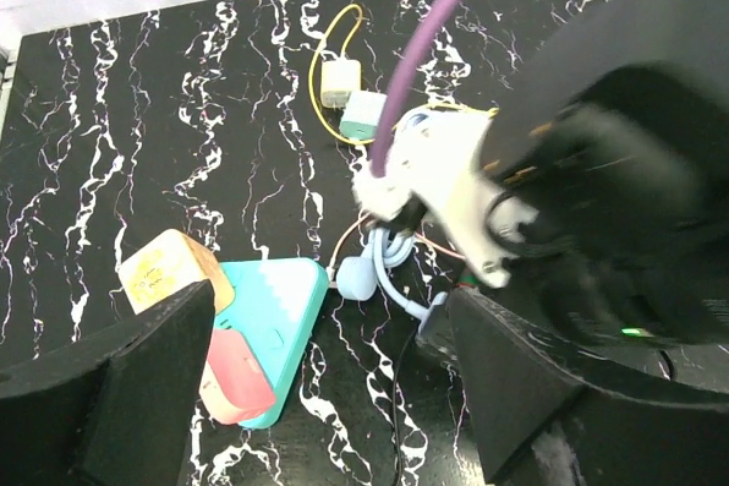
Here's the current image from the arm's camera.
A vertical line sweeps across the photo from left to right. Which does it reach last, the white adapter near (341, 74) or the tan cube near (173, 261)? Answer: the white adapter
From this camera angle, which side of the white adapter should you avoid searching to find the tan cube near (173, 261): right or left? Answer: right
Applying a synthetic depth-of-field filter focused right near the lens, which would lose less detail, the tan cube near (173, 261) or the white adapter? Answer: the tan cube
